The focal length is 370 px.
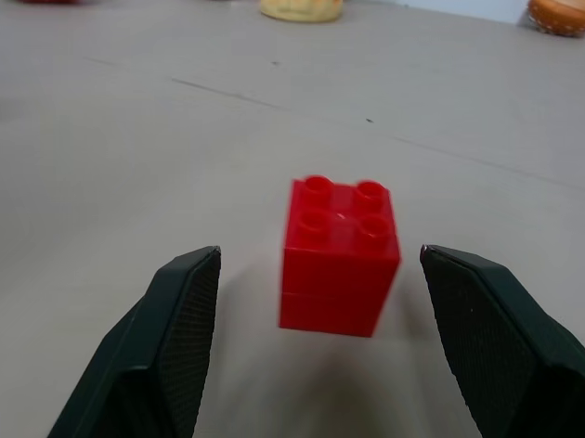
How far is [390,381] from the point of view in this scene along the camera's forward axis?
9.9 cm

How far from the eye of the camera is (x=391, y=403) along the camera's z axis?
9.5cm

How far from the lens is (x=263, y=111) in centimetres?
22.9

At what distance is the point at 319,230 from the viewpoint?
9.2 cm

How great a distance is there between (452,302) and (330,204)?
0.040 m

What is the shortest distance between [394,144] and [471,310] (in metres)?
0.142

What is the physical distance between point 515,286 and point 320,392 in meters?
0.055

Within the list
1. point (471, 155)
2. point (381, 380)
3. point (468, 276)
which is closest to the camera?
point (468, 276)

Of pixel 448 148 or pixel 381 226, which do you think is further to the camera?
pixel 448 148

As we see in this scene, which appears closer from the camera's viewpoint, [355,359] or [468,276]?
[468,276]

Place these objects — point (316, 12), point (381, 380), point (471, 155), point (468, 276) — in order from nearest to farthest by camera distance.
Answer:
point (468, 276) < point (381, 380) < point (471, 155) < point (316, 12)

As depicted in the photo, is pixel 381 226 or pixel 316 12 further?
pixel 316 12

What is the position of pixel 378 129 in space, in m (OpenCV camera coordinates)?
(0.050, -0.053, 0.217)

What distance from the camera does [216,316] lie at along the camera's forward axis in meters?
0.114

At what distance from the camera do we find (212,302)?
93 mm

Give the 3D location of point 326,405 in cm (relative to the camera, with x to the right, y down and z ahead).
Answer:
(0.9, 4.8, 9.5)

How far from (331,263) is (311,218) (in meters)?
0.013

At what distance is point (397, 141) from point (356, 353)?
0.445 feet

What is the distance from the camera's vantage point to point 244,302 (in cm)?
11.8

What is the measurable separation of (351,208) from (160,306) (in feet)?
0.192

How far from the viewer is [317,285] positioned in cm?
9.8

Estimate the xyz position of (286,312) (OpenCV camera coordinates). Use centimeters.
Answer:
(-0.2, 2.7, 10.8)

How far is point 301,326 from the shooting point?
11.1 centimetres
